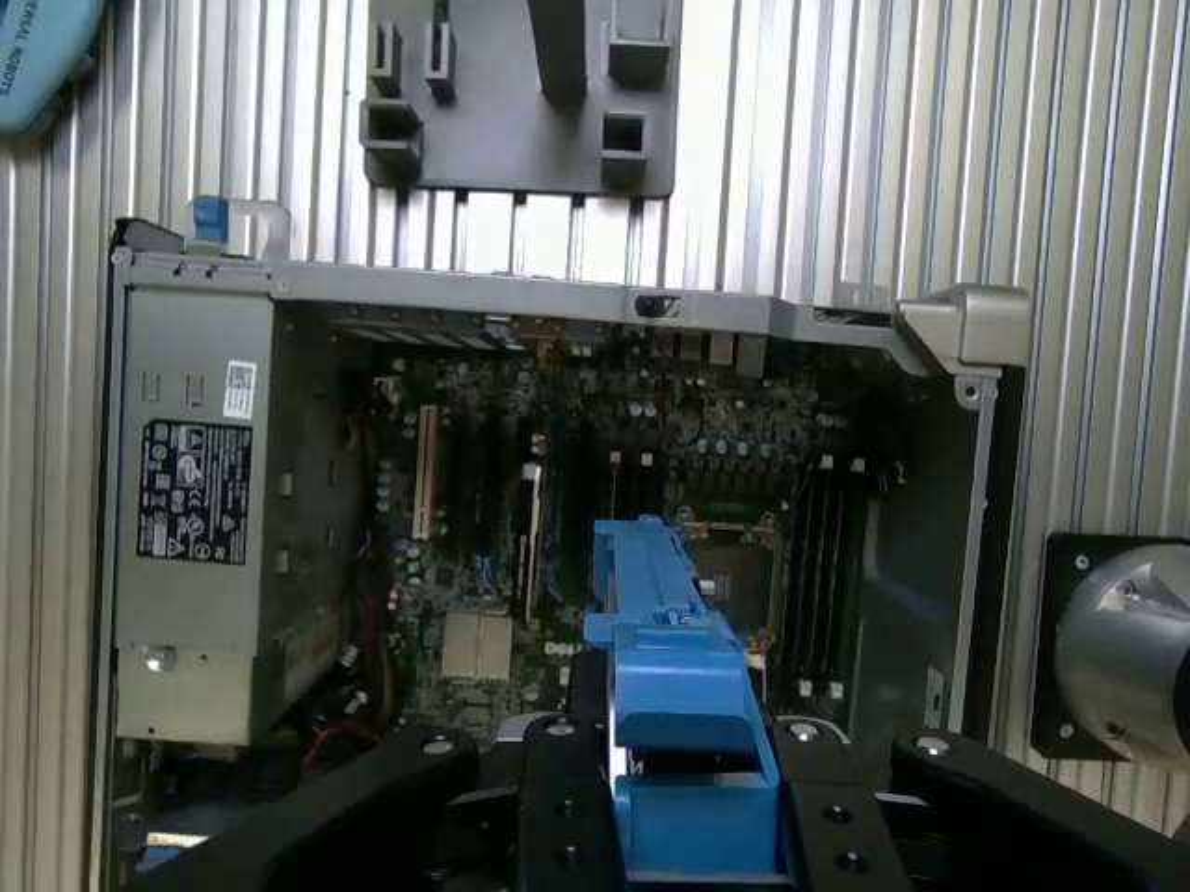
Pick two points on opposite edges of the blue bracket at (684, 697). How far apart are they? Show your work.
Real span ≈ 2.1 cm
Opposite edges: (615, 710), (750, 686)
Apparent span = √((750 − 615)² + (710 − 686)²) = 137 px
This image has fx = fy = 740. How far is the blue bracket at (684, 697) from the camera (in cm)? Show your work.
Depth = focal length × real span / apparent span = 740 × 2.1 / 137 = 11.3 cm
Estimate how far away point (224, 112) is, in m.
0.486
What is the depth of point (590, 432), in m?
0.484
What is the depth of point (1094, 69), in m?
0.496
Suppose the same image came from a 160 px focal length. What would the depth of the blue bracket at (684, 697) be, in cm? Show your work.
Depth = focal length × real span / apparent span = 160 × 2.1 / 137 = 2.5 cm
